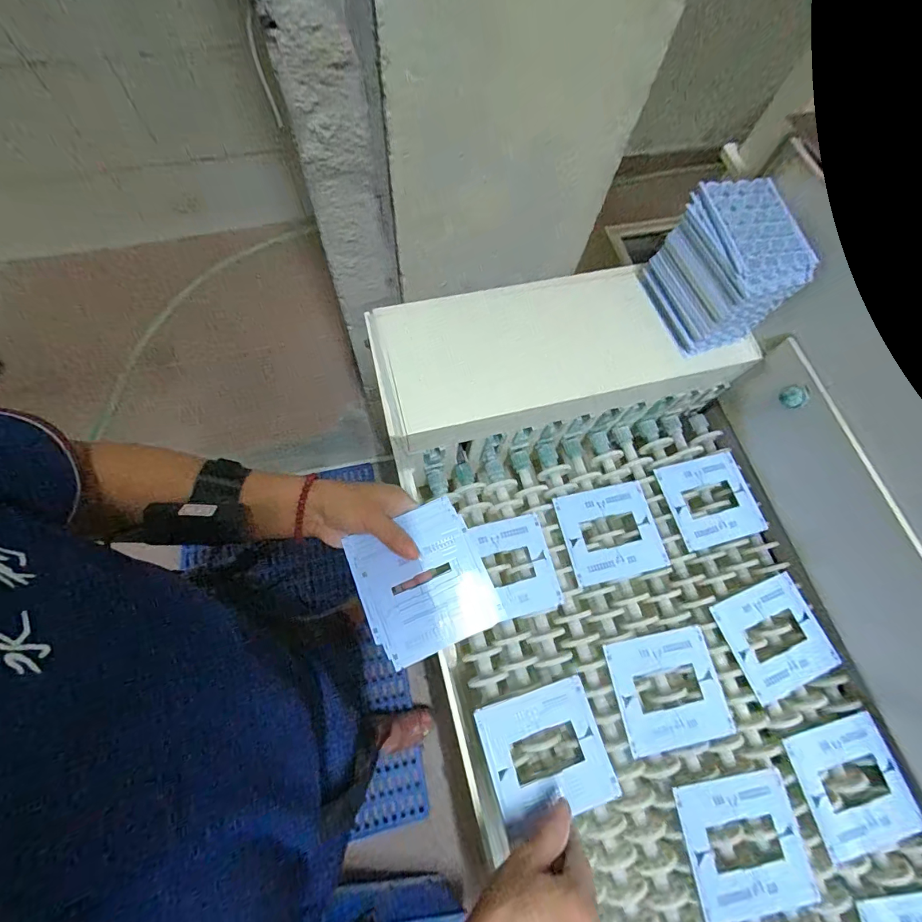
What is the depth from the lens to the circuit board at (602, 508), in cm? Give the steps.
Edge pixels: (598, 488), (625, 580)
Actual size across the line of sight ~ 10.9 cm
Size in pixels = sqrt((625 - 598)**2 + (580 - 488)**2) = 96 px
Focal length ~ 420 px
Depth = focal length * actual size / size in pixels = 420 * 10.9 / 96 = 47.7 cm
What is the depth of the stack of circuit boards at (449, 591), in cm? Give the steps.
Edge pixels: (396, 517), (455, 644)
Actual size across the line of sight ~ 13.0 cm
Size in pixels = sqrt((455 - 396)**2 + (644 - 517)**2) = 140 px
Depth = focal length * actual size / size in pixels = 420 * 13.0 / 140 = 39.0 cm
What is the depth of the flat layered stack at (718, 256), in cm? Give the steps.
Edge pixels: (651, 302), (794, 217)
Actual size across the line of sight ~ 17.1 cm
Size in pixels = sqrt((794 - 651)**2 + (302 - 217)**2) = 166 px
Depth = focal length * actual size / size in pixels = 420 * 17.1 / 166 = 43.3 cm
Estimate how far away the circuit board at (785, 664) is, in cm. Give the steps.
Edge pixels: (747, 588), (801, 688)
Actual size across the line of sight ~ 12.2 cm
Size in pixels = sqrt((801 - 747)**2 + (688 - 588)**2) = 114 px
Depth = focal length * actual size / size in pixels = 420 * 12.2 / 114 = 44.9 cm
